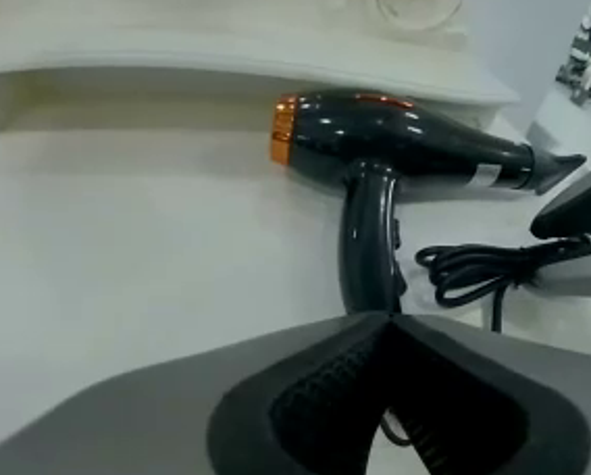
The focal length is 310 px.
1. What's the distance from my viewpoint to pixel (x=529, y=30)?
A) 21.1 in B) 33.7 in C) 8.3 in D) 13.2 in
D)
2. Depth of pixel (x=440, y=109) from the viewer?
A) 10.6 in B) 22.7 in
A)
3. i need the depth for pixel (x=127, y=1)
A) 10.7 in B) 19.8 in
A)
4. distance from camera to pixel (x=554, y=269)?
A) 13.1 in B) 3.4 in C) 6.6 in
C)
